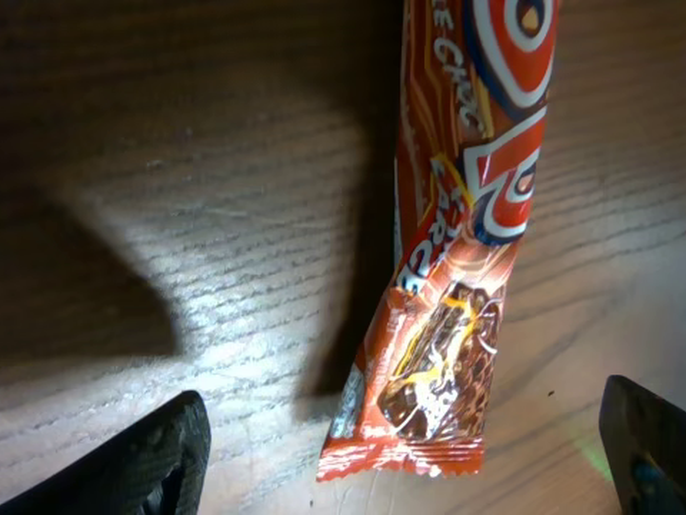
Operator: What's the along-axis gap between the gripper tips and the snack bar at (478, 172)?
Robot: Estimated 1.9 cm.
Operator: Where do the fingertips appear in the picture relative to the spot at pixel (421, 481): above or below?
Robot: In the picture, the fingertips are above the spot at pixel (421, 481).
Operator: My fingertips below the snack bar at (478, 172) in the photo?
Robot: Yes.
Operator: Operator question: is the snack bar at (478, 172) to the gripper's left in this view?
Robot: no
